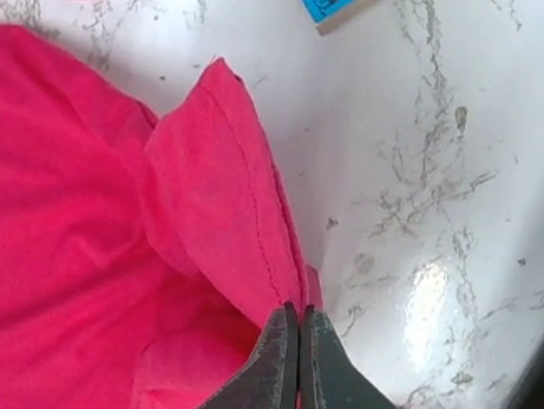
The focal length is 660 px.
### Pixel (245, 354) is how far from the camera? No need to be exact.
16 inches

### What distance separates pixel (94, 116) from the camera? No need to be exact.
16 inches

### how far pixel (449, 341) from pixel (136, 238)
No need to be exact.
8 inches

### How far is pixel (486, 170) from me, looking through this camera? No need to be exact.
15 inches

